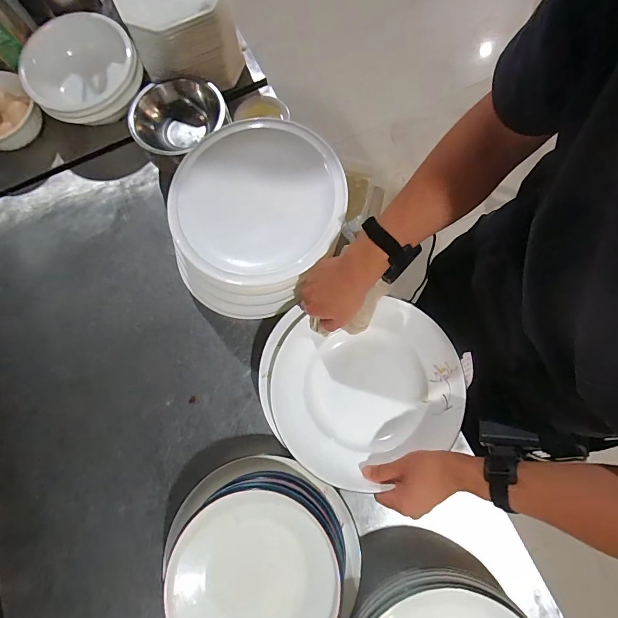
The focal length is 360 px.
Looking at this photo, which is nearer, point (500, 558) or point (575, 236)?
point (575, 236)

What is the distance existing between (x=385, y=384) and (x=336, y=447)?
0.415 feet

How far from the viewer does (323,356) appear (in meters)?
0.622

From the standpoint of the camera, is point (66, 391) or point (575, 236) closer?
point (575, 236)

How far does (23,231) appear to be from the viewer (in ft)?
2.696

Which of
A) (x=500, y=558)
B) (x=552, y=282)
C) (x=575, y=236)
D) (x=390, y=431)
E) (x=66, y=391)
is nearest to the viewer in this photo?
(x=575, y=236)

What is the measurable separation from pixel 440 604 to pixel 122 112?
3.411ft

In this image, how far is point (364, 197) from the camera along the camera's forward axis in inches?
62.13

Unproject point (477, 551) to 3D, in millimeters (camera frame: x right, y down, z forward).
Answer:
(305, 436, 646)

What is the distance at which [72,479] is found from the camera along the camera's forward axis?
2.190 ft

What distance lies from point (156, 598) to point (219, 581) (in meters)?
0.206

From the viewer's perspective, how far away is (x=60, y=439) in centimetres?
68.9

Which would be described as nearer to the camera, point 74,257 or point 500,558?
point 500,558

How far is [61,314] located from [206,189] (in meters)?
0.405

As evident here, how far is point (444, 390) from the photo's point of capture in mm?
556

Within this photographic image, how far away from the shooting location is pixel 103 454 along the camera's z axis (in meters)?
0.682

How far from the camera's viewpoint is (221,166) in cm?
64.3

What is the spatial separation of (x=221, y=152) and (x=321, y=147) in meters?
0.178

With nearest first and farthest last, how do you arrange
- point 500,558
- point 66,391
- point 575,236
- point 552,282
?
point 575,236
point 552,282
point 500,558
point 66,391

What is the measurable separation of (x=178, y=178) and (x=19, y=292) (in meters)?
0.431

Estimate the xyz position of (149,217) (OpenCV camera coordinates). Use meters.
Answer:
(-0.341, -0.197, 0.795)

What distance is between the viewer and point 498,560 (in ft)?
2.051

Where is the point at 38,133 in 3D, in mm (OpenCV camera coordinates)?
(-582, -382, 811)
